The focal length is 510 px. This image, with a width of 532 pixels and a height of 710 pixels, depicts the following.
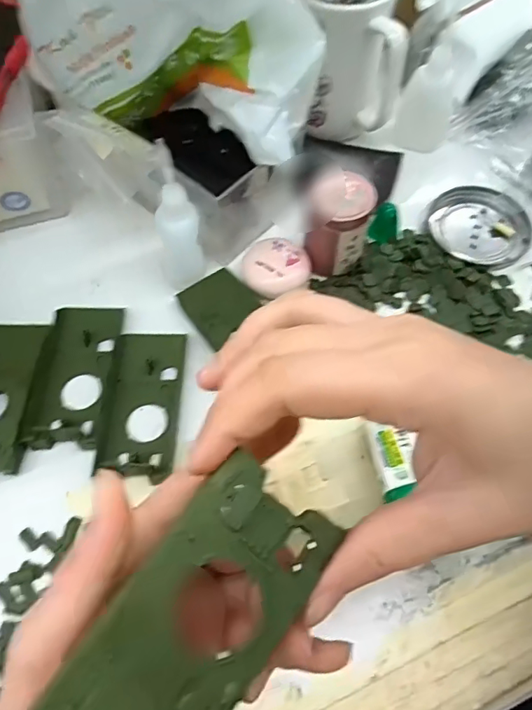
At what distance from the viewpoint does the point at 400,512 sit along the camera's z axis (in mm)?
157

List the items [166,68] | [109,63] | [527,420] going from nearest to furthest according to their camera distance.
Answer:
[527,420], [109,63], [166,68]

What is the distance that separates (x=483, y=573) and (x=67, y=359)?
291 millimetres

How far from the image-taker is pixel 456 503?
0.501ft

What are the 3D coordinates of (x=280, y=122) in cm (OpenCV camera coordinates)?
(0.9, -14.4, 31.2)

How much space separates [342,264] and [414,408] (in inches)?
9.29

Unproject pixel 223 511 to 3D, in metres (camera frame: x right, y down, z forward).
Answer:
(-0.013, 0.048, 0.154)

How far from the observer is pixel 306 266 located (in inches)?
14.42

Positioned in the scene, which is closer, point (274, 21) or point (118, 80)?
point (274, 21)

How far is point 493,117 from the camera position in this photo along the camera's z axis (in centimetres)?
43.7

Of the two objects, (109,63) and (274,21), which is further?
(109,63)

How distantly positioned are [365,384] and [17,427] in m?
0.25

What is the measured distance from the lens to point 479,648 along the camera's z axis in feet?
0.88

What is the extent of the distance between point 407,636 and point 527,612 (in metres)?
0.07

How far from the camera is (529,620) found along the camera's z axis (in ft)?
0.89

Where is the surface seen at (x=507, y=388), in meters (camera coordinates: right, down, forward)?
(0.067, 0.009, 0.141)

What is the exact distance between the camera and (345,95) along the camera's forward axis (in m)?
0.41

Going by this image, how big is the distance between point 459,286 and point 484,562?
0.18 metres

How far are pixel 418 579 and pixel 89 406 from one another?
232 mm

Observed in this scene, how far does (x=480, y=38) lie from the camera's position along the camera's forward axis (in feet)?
1.44

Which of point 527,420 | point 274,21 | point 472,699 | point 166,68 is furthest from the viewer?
point 166,68

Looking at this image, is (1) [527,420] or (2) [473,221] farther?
(2) [473,221]

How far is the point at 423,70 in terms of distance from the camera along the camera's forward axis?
1.307 feet
